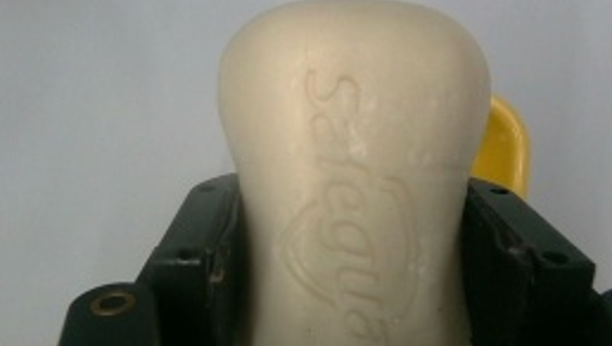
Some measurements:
1. Please determine how far apart pixel [409, 231] and pixel [245, 117] are. Answer in metres.
The distance is about 0.029 meters.
2. Along the viewing direction, how far away is pixel [572, 112], in metres?
About 0.220 meters.
3. Could you estimate how far pixel [321, 271] is from the camera, in metres?
It's about 0.069 meters away.
4. What's the depth to pixel [432, 302], in metres?
0.072 meters or so.
5. What distance separates pixel [416, 133] from the camera, in metres?
Estimated at 0.072 meters.
6. I need to know if pixel [245, 117] is closer than 0.1 meters to the camera. Yes or no?
Yes.
7. Give me the range from the camera to pixel [409, 231]. Answer in metres.
Looks like 0.071 meters.
8. What's the camera depth reading for pixel [311, 195], in metres?
0.070 meters from the camera.
